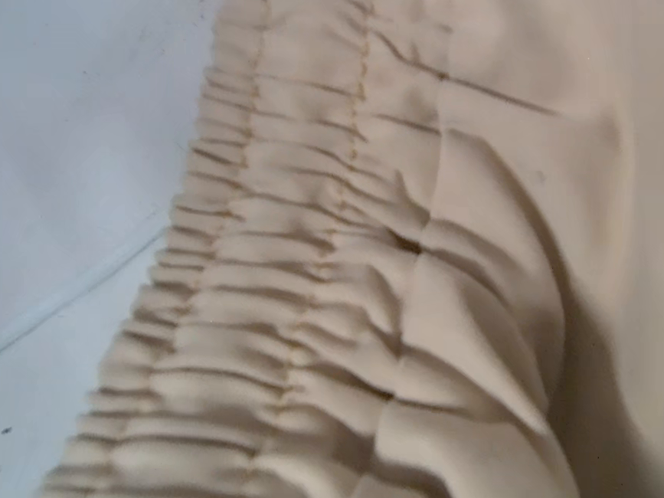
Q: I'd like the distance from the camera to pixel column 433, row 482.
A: Depth: 2.5 in.
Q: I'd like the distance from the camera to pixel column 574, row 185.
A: Depth: 3.5 in.
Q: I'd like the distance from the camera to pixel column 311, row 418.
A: Depth: 2.9 in.
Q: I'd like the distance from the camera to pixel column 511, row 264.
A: Depth: 3.2 in.
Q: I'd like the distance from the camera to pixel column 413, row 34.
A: Depth: 4.0 in.
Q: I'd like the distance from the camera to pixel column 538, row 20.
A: Depth: 4.0 in.
